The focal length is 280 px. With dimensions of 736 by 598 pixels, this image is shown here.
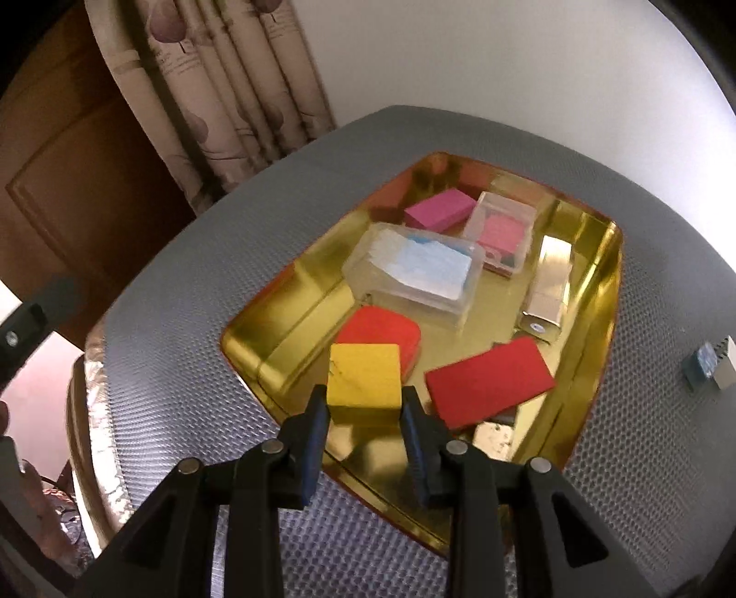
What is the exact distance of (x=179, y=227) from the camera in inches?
20.56

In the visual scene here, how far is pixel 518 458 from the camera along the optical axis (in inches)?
5.53

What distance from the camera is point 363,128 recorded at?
0.45m

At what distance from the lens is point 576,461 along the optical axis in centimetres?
13.4

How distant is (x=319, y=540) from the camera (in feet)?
0.47

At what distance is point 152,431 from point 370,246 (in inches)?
10.71

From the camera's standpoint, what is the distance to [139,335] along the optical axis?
0.919ft

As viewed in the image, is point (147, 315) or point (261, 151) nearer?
point (147, 315)

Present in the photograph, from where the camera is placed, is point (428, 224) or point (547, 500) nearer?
point (547, 500)

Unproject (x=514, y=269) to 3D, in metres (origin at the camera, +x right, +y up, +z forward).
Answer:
(0.122, 0.038, 0.206)

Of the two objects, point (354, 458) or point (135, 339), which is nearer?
point (354, 458)

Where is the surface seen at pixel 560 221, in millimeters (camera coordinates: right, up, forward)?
(179, 87, 204)

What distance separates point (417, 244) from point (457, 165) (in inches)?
4.73

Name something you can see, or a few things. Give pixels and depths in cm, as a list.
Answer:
- yellow wooden cube (365, 382): 11.0 cm

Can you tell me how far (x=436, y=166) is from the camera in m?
0.26

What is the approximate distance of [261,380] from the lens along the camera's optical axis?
0.20 m

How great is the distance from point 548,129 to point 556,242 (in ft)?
1.04

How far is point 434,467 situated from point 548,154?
45.8 cm
